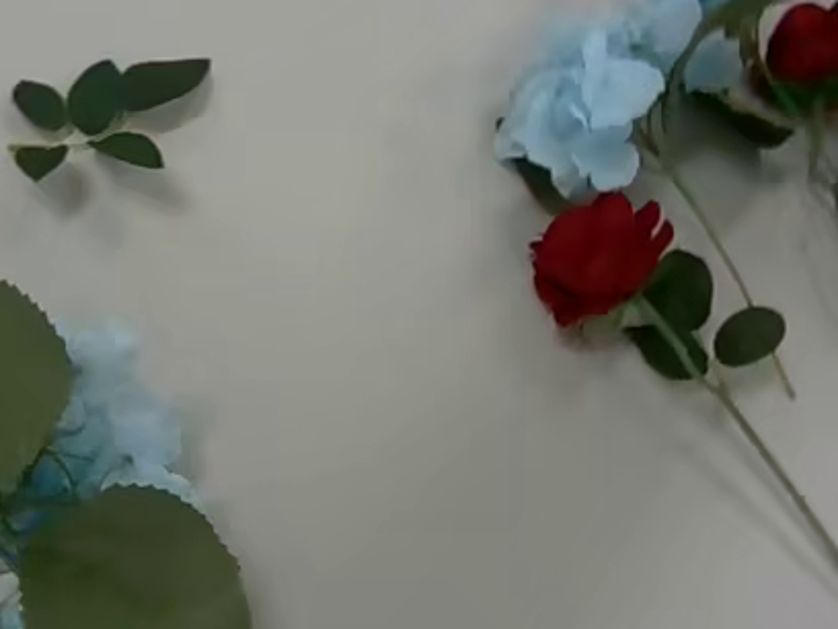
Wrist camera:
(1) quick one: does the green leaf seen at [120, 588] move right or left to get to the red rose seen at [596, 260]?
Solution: right
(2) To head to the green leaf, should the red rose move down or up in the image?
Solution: down
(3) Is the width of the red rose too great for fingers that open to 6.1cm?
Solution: Yes.
